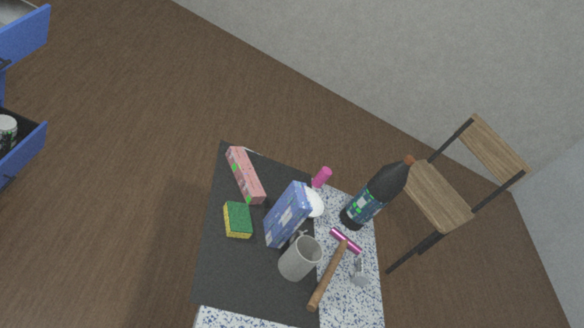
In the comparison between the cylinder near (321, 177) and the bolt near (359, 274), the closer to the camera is the bolt.
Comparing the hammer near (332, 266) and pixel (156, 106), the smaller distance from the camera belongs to the hammer near (332, 266).
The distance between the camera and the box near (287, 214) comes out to 101 cm.
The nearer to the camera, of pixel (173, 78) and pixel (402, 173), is pixel (402, 173).
